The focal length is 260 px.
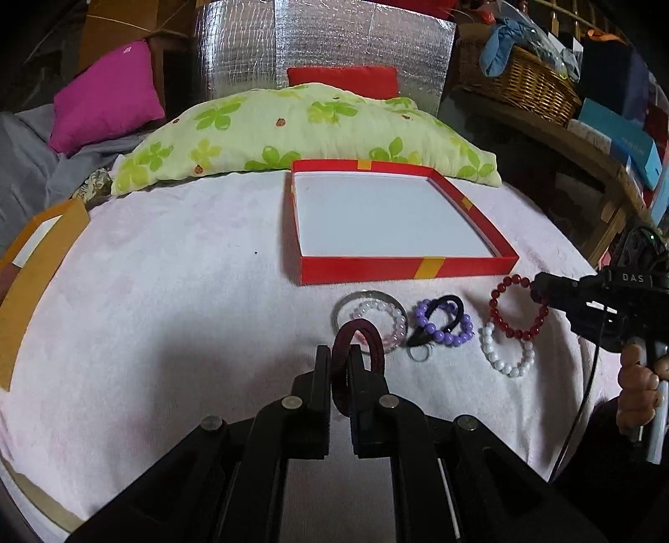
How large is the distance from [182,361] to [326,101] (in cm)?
55.4

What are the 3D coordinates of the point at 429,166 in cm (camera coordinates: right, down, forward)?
(20.3, -25.8, 47.9)

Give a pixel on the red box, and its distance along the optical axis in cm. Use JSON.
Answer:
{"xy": [402, 267], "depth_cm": 23.8}

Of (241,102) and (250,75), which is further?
(250,75)

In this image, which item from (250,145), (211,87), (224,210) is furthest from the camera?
(211,87)

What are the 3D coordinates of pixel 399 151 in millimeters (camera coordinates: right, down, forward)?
(130, -272, 452)

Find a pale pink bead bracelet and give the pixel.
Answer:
(395, 320)

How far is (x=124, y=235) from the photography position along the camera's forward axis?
275 mm

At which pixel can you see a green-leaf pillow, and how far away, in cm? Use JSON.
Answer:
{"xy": [293, 130], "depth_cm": 40.2}

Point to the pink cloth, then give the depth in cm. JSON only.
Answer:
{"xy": [167, 301], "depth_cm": 21.0}

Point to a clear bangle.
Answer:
(368, 298)

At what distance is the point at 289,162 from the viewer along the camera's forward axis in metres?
0.424

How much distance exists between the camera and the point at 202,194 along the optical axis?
1.185 feet

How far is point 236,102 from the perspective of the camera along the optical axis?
0.404 meters

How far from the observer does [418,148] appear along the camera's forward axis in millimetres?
455

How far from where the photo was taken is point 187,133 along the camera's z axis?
0.374 metres

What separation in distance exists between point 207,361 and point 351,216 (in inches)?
9.38

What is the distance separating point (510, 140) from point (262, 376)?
4.331 ft

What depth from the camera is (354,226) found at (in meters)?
0.305

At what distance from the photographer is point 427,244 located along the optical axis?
0.295m

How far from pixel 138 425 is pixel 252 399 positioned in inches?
3.93

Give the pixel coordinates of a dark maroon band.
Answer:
[358, 339]

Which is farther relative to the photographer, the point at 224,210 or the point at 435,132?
the point at 435,132
